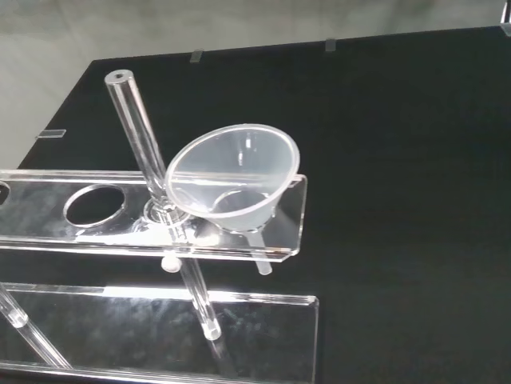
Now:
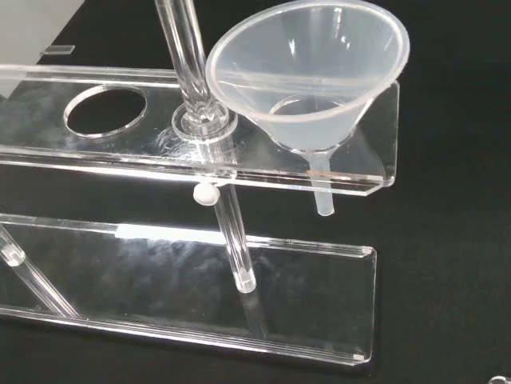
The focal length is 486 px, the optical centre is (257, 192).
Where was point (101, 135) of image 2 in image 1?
[91, 225]
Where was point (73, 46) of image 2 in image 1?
[64, 130]
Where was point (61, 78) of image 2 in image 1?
[61, 179]
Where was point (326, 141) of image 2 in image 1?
[253, 225]
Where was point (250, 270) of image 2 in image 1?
[214, 320]
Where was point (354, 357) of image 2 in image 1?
out of view
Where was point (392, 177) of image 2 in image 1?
[297, 248]
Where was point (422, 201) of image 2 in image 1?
[357, 255]
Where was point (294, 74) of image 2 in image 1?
[232, 174]
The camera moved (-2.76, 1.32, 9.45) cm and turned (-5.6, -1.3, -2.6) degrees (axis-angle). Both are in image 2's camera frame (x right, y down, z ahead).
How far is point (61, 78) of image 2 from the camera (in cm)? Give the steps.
Same point in image 1: (61, 179)
Lens distortion: small
With the camera's turn undone = (61, 179) rotated by (5.6, 1.3, 2.6) degrees = (74, 123)
Shift in y = 123 - 78 = 45 px
Pixels from centre = 123 - 192 = -69 px
Depth = (focal length * move down - pixels from centre * move ahead) / shift = (486 * 1.32 - (-69) * 9.45) / 45 = (641.52 - (-652.05)) / 45 = 1293.57 / 45 = 28.7 cm
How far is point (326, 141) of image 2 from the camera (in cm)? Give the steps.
Same point in image 1: (253, 225)
Lens distortion: small
With the camera's turn undone = (253, 225) rotated by (5.6, 1.3, 2.6) degrees = (264, 177)
Shift in x = 264 - 326 = -62 px
Pixels from centre = 264 - 257 = 7 px
Depth = (focal length * move right - pixels from centre * move ahead) / shift = (486 * (-2.76) - 7 * 9.45) / (-62) = (-1341.36 - 66.15) / (-62) = -1407.51 / (-62) = 22.7 cm
